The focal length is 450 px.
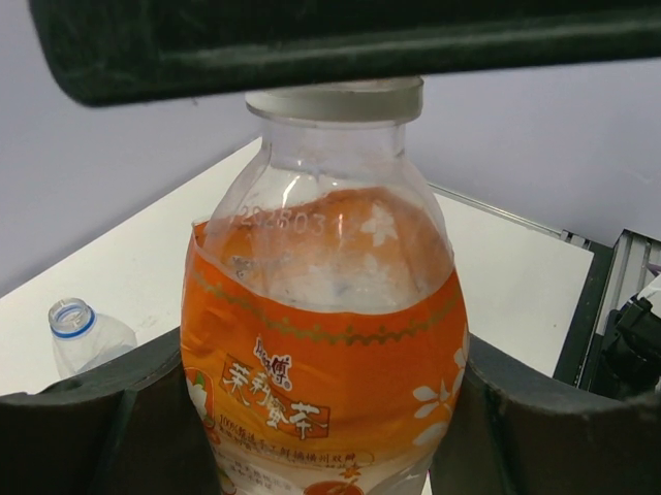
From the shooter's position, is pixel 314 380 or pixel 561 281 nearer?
pixel 314 380

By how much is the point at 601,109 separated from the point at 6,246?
2.948 ft

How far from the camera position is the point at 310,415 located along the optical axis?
7.3 cm

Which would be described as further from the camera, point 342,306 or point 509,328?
point 509,328

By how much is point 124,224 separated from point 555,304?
0.706 meters

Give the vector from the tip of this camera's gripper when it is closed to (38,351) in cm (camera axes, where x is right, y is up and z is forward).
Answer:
(-37.7, -11.6, 43.4)

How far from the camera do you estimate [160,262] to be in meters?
0.706

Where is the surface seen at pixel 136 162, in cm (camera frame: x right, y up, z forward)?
(-32.3, 14.2, 75.8)

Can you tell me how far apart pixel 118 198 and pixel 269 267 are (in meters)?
0.773

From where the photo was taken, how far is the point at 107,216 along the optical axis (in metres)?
0.756

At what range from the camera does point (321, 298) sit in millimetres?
71

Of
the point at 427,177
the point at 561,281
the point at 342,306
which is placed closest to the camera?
the point at 342,306

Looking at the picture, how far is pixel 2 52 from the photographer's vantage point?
53.8cm

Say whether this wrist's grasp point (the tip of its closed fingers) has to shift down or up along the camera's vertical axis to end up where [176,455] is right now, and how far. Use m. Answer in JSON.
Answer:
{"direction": "down", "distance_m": 0.021}

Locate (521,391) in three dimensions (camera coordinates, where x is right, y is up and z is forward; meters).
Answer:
(0.031, -0.024, 0.071)

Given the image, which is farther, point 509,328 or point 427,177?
point 427,177

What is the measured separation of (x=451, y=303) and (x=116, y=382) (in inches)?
2.38

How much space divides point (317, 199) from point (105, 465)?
0.163ft

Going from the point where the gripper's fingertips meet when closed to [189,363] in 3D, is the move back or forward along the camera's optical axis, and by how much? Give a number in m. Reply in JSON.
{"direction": "back", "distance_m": 0.062}

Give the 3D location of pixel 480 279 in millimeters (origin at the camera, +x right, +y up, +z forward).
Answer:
(234, -51, 686)

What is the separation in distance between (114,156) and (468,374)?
0.754m

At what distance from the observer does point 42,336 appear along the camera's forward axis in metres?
0.600

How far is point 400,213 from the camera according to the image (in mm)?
77

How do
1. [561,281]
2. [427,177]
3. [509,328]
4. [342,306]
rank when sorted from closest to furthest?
1. [342,306]
2. [509,328]
3. [561,281]
4. [427,177]

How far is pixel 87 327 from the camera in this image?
0.348 m

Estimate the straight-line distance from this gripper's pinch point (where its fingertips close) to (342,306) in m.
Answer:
0.079

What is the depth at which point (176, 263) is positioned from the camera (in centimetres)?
70.4
